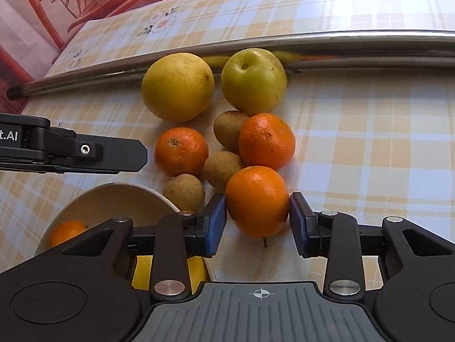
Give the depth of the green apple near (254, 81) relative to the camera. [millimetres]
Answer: 193 mm
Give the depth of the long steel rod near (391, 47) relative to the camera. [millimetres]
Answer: 186 mm
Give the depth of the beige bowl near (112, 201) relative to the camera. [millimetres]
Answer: 203 mm
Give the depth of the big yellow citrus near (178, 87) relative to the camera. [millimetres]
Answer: 212 mm
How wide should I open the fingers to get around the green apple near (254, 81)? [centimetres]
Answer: 4.6 cm
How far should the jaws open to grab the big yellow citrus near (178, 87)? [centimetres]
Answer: 6.0 cm
